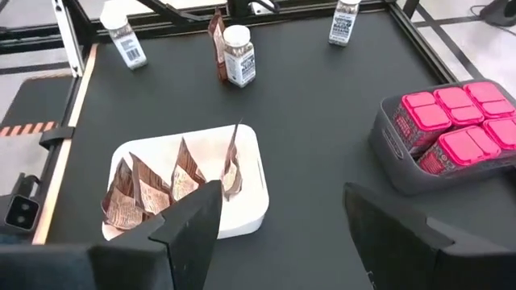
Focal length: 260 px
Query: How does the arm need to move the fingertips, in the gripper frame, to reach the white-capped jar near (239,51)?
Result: 0.046 metres left, 0.052 metres up and 0.381 metres forward.
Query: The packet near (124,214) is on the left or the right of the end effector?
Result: I'm going with left.
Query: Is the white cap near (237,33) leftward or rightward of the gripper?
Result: The white cap near (237,33)? left.
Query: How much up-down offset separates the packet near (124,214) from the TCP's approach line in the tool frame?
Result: A correction of 0.120 metres down.
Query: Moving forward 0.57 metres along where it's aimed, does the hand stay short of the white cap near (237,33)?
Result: No
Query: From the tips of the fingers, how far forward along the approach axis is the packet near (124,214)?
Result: Still 0.152 metres.
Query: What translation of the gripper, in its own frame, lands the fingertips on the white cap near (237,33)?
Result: Move 0.048 metres left, 0.080 metres up and 0.386 metres forward.
